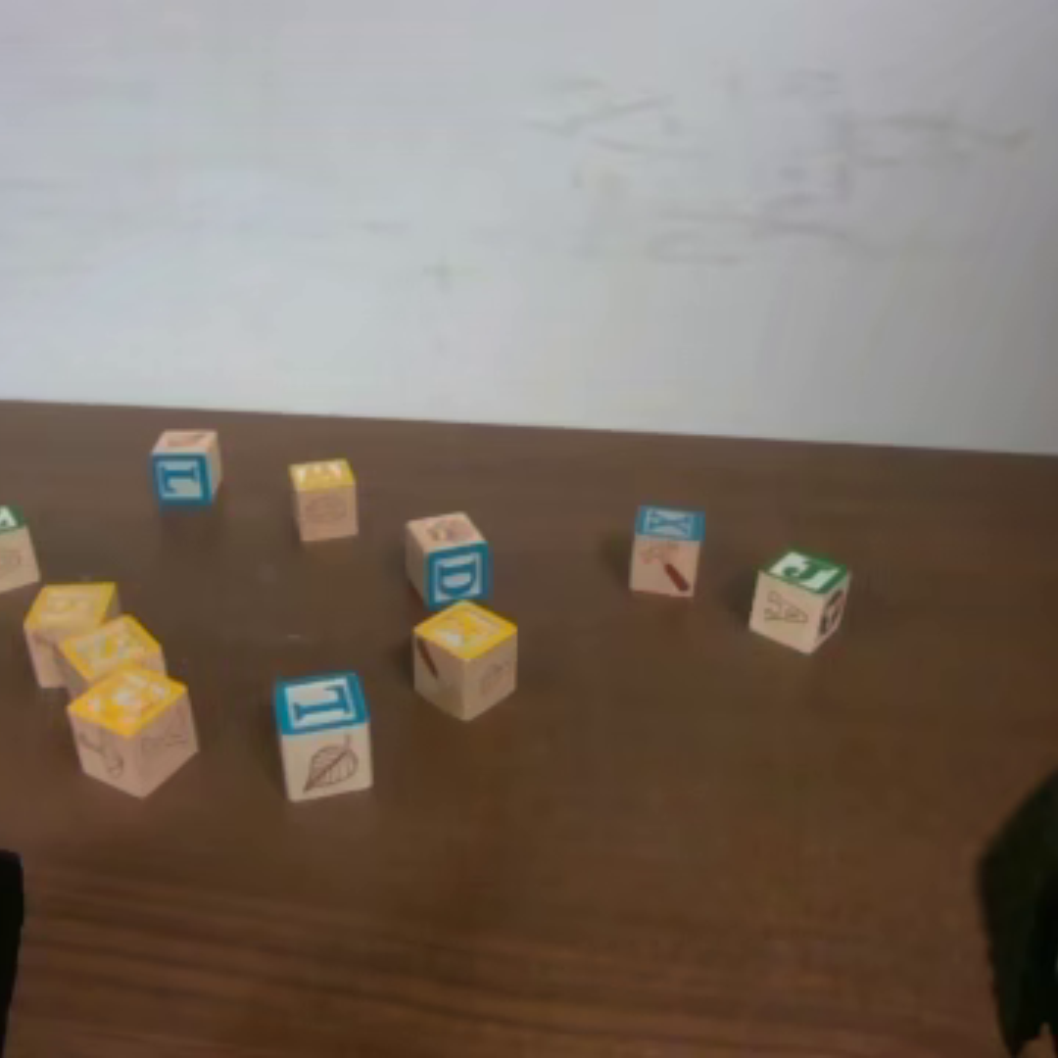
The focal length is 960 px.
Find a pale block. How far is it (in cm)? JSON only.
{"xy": [324, 721], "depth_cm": 32.5}
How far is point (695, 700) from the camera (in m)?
0.38
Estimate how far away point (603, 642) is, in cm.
41.6
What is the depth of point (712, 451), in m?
0.59
